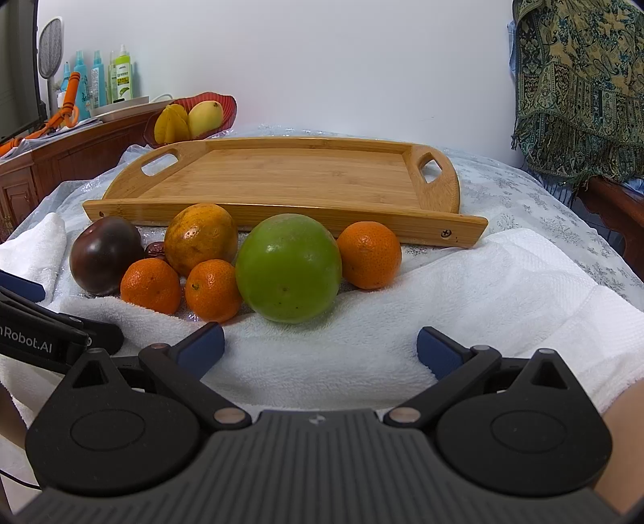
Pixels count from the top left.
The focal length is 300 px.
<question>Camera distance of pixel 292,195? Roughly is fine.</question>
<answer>0.27 metres</answer>
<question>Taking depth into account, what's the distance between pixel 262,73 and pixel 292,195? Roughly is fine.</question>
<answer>0.62 metres</answer>
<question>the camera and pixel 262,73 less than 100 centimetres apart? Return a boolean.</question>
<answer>true</answer>
